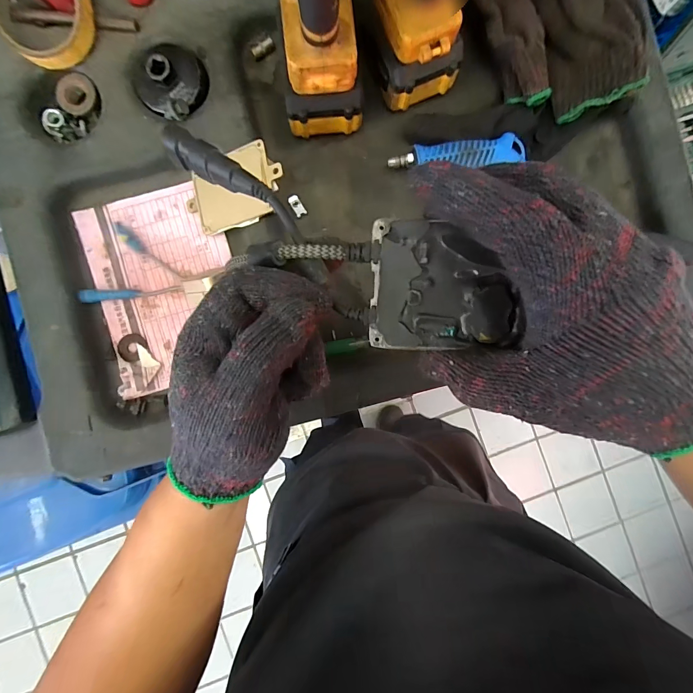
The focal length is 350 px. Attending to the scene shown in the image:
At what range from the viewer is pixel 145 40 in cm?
35.4

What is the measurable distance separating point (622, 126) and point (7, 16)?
63.4cm

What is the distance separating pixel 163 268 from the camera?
377mm

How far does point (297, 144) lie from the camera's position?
0.39m

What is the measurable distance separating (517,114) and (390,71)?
0.465ft

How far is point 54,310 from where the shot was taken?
34.6cm

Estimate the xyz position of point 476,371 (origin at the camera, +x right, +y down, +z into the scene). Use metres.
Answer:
(0.065, 0.012, 0.176)

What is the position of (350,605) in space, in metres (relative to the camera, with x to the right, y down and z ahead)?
(0.003, 0.167, 0.226)

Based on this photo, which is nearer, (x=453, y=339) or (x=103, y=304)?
(x=453, y=339)

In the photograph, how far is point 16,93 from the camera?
0.36 m

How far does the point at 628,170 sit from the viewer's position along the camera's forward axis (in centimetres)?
39.0

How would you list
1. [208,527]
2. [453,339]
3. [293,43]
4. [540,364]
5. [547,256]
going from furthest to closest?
1. [293,43]
2. [208,527]
3. [453,339]
4. [540,364]
5. [547,256]

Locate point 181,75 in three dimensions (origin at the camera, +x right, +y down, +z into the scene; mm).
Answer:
(-163, -267, 347)

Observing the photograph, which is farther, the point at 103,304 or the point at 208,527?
the point at 103,304

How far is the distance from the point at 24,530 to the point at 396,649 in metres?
0.78

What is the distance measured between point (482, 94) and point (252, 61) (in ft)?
0.83

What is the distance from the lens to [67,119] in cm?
36.2

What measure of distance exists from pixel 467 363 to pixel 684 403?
0.285ft

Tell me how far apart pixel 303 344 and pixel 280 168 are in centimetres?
23.2

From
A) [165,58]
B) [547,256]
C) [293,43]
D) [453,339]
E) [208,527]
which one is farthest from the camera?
[165,58]

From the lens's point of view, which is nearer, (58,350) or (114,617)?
(114,617)

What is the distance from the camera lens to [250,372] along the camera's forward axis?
0.17m

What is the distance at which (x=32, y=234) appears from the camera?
347 mm
